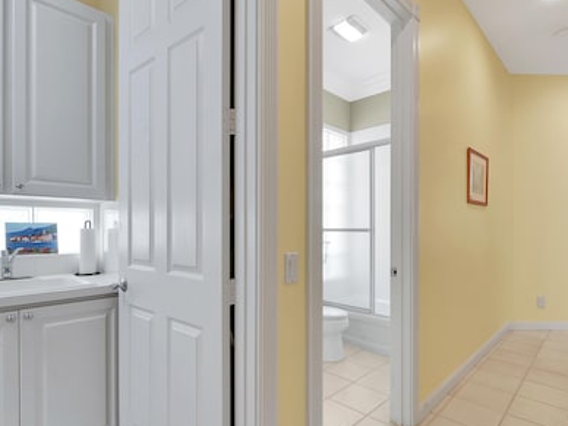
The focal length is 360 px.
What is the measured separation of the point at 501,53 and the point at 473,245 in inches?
79.9

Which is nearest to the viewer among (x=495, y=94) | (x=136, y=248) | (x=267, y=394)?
(x=267, y=394)

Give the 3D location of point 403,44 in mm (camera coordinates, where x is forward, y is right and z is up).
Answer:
(2040, 688, 948)

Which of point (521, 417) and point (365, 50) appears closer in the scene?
point (521, 417)

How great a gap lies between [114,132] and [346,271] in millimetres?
2494

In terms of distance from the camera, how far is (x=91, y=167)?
6.85 ft

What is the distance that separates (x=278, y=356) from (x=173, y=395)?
49 cm

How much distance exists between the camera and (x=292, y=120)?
1.27 metres

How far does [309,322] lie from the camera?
128 centimetres

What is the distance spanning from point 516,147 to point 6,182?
448 centimetres

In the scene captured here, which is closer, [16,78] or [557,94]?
[16,78]

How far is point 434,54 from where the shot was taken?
2271 mm

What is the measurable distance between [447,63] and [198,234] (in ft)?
7.04

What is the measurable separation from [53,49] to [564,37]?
3.91 m

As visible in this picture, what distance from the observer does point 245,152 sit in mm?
1164

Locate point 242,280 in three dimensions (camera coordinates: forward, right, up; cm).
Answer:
(115, -13, -22)

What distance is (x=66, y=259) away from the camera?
7.31ft

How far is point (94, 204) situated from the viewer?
2349 mm

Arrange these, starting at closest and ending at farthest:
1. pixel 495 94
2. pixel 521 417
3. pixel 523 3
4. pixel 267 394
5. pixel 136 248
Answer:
pixel 267 394, pixel 136 248, pixel 521 417, pixel 523 3, pixel 495 94

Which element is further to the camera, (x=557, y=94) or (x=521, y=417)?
(x=557, y=94)

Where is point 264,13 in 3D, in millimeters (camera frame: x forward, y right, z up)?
(1158, -55, 620)

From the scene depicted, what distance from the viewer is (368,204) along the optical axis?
356 cm

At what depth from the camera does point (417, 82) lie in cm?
203
